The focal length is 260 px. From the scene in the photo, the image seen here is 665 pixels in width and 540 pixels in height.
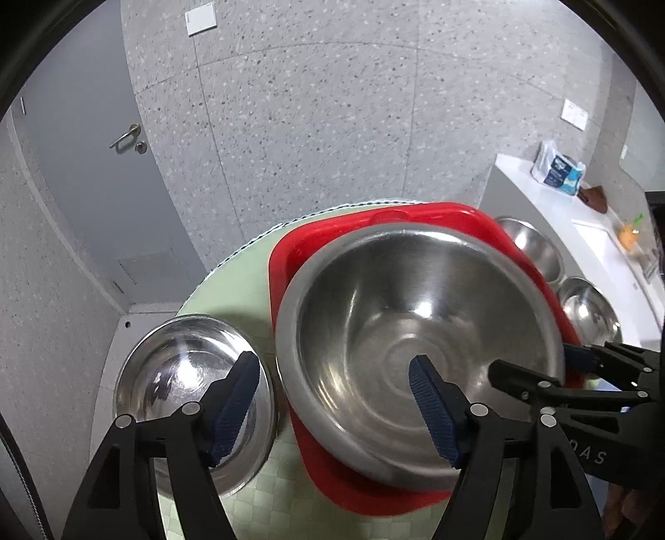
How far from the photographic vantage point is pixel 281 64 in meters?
0.44

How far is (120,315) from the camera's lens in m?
1.30

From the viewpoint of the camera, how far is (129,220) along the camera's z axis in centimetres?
81.7

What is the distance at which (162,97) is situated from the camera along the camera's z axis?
16.61 inches

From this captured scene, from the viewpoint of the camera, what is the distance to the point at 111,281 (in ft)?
3.79

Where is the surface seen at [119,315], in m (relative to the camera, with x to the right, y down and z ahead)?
(-1.414, 0.199, 1.286)

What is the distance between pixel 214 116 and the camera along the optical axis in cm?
51.3

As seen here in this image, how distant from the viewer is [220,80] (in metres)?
0.43

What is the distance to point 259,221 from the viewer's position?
83.4 cm

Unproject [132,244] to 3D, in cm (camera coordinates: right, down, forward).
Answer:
(-92.4, -18.8, 93.1)

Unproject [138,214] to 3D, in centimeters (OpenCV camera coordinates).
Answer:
(-77.7, -28.3, 79.6)

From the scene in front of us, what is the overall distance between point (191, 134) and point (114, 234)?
72.5 centimetres

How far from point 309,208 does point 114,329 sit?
1523mm

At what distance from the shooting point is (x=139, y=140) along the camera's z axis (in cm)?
55.1
